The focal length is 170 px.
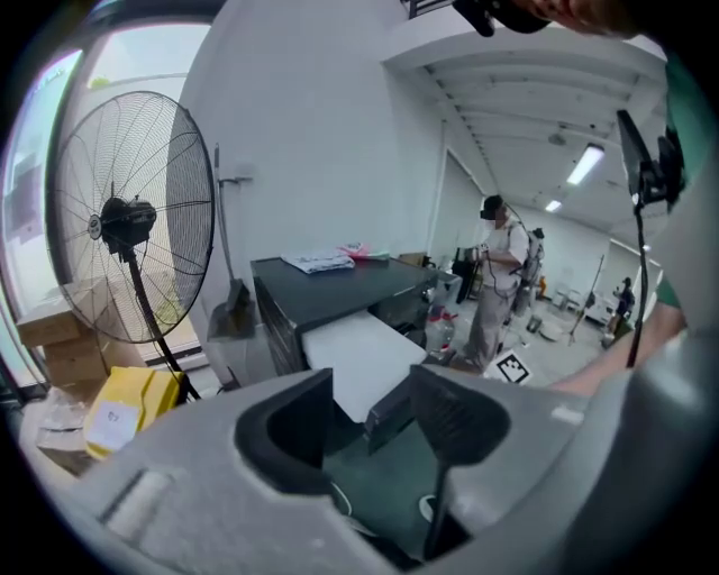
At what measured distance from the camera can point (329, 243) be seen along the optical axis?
106.3cm

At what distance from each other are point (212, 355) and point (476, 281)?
4.258 meters

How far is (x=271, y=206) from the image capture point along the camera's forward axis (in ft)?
2.426

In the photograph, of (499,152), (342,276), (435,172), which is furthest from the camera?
(499,152)

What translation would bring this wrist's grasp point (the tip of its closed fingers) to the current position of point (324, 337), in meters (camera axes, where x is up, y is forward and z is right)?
(-0.042, 0.180, -0.081)

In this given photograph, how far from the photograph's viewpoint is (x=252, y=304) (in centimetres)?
76.8

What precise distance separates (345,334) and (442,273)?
1.915m

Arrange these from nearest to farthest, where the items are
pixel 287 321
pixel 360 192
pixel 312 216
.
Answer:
pixel 287 321 < pixel 312 216 < pixel 360 192

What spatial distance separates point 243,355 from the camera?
0.649 metres

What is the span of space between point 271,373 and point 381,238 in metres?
1.230

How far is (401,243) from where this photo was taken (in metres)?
1.612

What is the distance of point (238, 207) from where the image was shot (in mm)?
635

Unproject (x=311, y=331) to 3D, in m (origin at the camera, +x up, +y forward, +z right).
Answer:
(-0.089, 0.298, -0.099)

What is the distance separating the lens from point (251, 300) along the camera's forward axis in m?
0.790

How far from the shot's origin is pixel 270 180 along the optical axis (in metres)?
0.683

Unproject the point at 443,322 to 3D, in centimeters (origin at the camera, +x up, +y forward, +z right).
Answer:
(-27.1, 110.1, 54.1)

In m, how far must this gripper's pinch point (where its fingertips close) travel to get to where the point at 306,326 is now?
0.207

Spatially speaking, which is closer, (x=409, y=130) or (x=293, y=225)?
(x=293, y=225)

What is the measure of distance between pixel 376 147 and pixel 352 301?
3.928 feet

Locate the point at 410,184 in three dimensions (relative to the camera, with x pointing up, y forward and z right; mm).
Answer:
(911, 1396, 415)

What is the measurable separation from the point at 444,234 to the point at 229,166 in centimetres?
275.6

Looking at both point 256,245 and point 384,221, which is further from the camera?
point 384,221

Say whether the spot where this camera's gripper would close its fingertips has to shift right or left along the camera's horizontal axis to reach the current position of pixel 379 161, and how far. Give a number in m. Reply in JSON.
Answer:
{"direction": "right", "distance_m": 0.093}

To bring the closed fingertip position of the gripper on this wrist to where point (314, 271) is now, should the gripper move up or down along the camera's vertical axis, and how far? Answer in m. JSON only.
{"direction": "up", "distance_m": 0.093}

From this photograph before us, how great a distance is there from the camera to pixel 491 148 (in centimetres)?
186.8

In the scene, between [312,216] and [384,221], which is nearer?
[312,216]

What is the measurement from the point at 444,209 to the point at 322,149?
2058 millimetres
